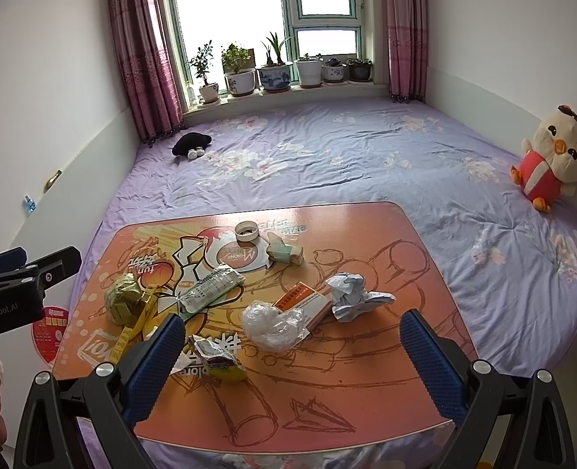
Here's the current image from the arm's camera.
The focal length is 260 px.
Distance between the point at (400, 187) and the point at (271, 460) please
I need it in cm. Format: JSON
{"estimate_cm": 94.2}
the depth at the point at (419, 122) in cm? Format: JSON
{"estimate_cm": 142.2}
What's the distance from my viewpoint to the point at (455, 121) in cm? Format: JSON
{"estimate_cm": 138.6}
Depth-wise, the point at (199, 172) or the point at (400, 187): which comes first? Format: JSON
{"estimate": "point at (400, 187)"}
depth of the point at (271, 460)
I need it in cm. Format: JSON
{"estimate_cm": 32.4}
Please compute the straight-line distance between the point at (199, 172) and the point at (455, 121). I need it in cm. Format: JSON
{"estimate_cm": 163.4}
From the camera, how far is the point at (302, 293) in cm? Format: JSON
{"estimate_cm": 30.2}
